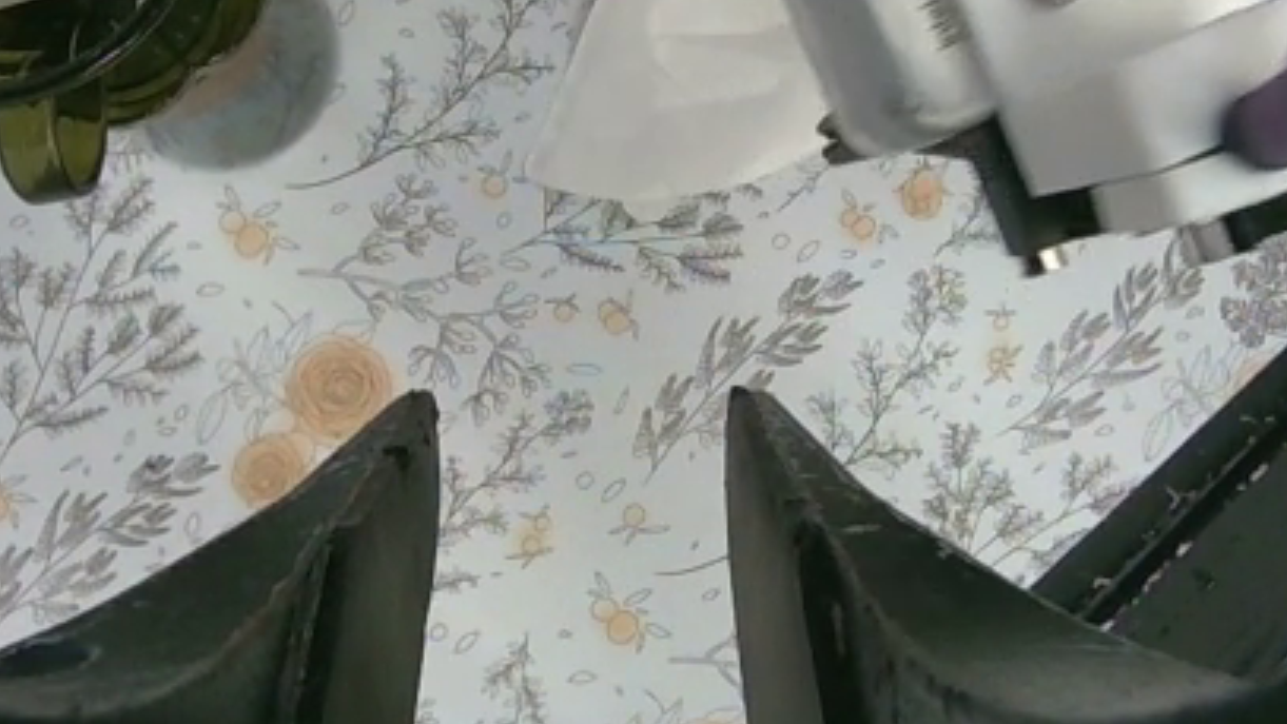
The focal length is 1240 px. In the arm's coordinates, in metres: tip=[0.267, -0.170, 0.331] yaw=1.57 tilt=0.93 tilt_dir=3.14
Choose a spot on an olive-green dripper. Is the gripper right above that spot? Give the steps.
Olive-green dripper: at (64, 67)
Going straight down, the gripper lands at: (585, 364)
Error right in the picture ≈ -0.116 m
Error up in the picture ≈ 0.071 m
Picture right, in the arm's axes = (cos(yaw), sin(yaw)) = (cos(1.57), sin(1.57)) = (0.001, 1.000)
Picture up, in the arm's axes = (-sin(yaw), cos(yaw)) = (-1.000, 0.001)
Move = error right * picture right + error up * picture up = -0.116 * (0.001, 1.000) + 0.071 * (-1.000, 0.001) = (-0.071, -0.116) m
Goal = tip + move = (0.267, -0.170) + (-0.071, -0.116) = (0.196, -0.286) m
Distance to move = sqrt((-0.071)^2 + (-0.116)^2) = 0.136 m
Lined up (within 0.02 m)? 0.136 >= 0.02, so no
